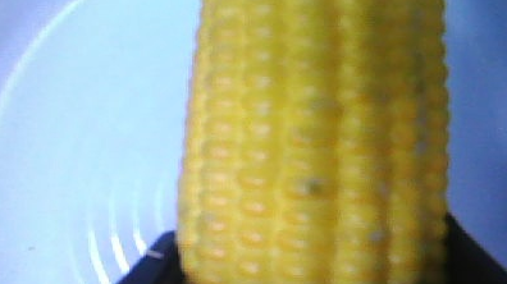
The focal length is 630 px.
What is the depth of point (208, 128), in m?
0.098
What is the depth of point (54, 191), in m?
0.184
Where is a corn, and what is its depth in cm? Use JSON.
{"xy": [313, 184], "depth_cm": 8.9}
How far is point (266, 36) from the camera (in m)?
0.096
